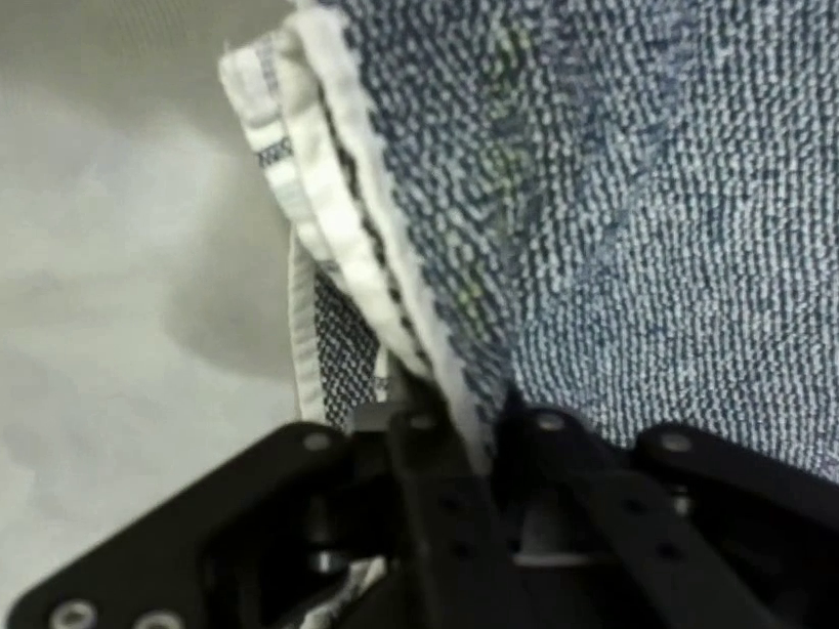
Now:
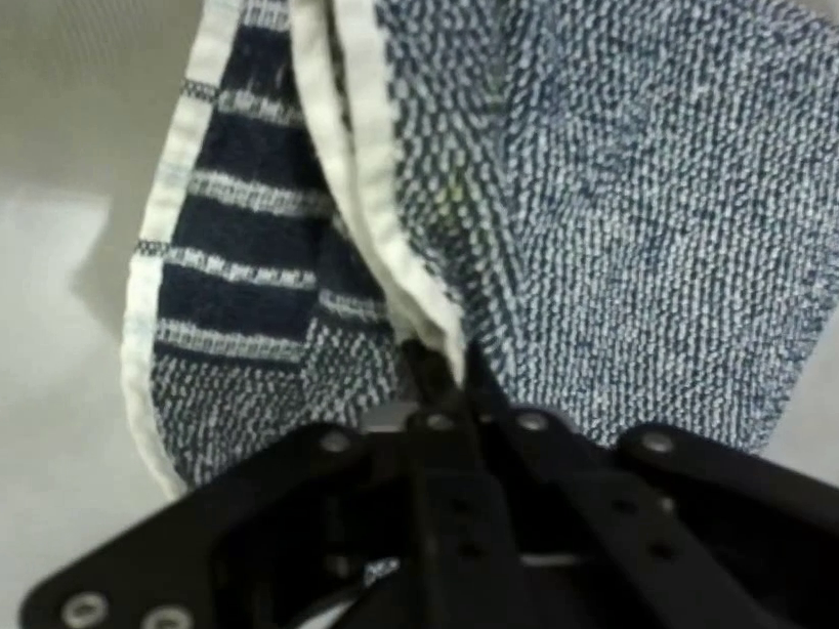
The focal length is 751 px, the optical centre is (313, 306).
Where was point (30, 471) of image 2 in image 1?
[131, 396]
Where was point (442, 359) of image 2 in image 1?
moved
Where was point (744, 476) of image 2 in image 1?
on the gripper
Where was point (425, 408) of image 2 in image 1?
on the gripper
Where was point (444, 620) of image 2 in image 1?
on the gripper
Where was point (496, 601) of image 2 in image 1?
on the gripper
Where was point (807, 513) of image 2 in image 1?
on the gripper
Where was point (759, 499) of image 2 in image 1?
on the gripper
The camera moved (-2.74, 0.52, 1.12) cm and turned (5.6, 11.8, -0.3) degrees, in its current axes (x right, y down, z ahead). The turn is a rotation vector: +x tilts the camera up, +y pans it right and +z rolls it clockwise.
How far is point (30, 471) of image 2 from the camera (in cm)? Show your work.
Same point in image 1: (131, 396)
Lens distortion: small
Without the rotation = (131, 396) rotated by (-5.6, -11.8, 0.3) degrees = (-50, 480)
Parallax in x = -50 - 30 = -80 px
Pixels from centre = -50 - 313 = -363 px
Depth = (focal length * move right - pixels from centre * move ahead) / parallax = (751 * (-2.74) - (-363) * 1.12) / (-80) = (-2057.74 - (-406.56)) / (-80) = -1651.18 / (-80) = 20.6 cm
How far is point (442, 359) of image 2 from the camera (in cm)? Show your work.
Same point in image 1: it moved, so can't triangulate
Estimated depth: about 15.6 cm
